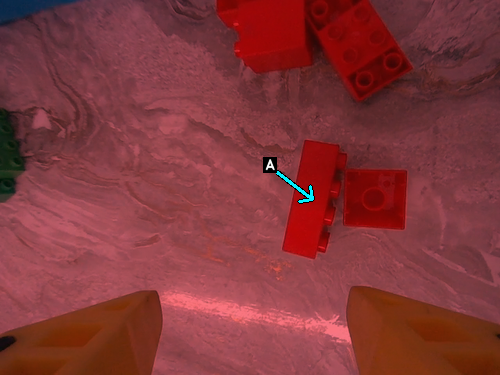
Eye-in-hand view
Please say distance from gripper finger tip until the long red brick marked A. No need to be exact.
approx. 3 inches
